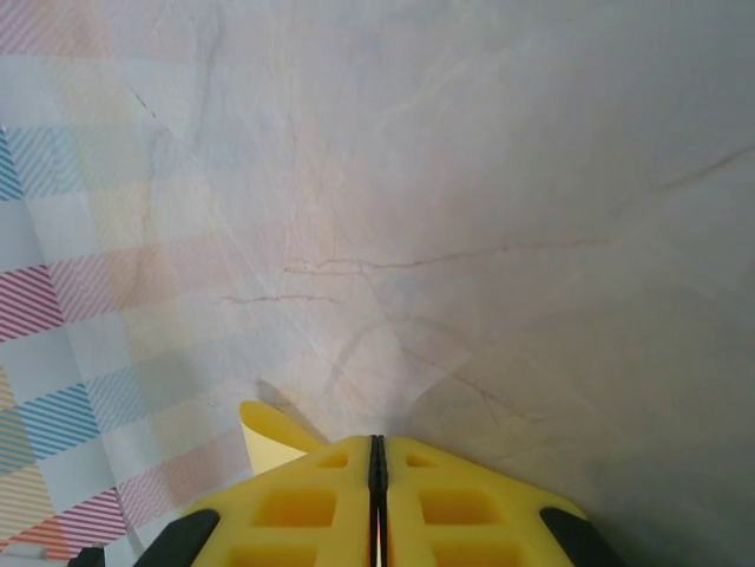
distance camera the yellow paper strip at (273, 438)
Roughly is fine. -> In this image, the depth of the yellow paper strip at (273, 438) is roughly 0.13 metres.
